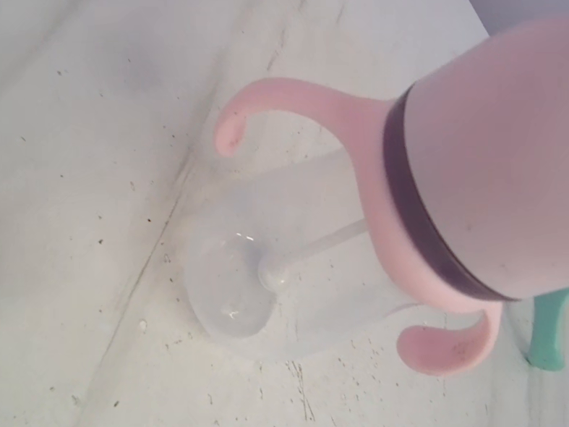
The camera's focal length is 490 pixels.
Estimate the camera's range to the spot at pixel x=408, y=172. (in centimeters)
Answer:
roughly 15 cm
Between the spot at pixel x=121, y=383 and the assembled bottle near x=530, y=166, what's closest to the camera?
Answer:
the assembled bottle near x=530, y=166
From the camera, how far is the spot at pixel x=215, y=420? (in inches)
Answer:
roughly 9 in
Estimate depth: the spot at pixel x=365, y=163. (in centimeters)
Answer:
roughly 16 cm
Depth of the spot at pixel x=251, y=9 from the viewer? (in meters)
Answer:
roughly 0.34 m
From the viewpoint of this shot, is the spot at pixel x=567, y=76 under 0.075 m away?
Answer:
no
